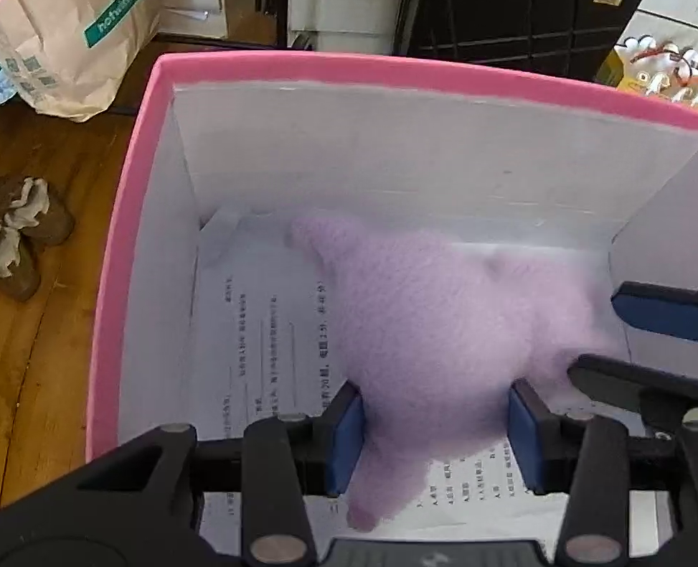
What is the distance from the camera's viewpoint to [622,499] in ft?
0.220

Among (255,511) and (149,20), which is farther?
(149,20)

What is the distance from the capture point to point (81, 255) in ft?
3.087

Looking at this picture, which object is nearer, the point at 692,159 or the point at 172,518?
the point at 172,518

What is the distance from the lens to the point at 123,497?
0.234 feet

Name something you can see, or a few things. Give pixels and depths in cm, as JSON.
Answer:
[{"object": "brown paper bag", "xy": [77, 14], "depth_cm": 70.8}, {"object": "open pink box", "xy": [429, 67], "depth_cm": 15.1}, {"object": "lilac plush toy", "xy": [450, 316], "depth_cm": 14.3}]

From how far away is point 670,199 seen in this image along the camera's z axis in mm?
199

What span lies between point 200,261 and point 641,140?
18.2 centimetres

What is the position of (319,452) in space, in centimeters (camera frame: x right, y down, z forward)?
(-0.7, 3.4, 10.6)

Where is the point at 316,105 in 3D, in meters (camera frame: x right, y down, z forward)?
(-0.011, -0.056, 0.163)

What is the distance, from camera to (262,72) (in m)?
0.150

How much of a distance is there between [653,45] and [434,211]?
109.5cm

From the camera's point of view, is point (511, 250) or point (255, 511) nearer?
point (255, 511)

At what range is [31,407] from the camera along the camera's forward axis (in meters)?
0.818

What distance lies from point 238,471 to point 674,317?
0.427 feet

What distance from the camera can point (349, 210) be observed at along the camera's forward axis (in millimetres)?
220

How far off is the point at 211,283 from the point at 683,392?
0.180 meters

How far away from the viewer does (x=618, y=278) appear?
24.3 centimetres
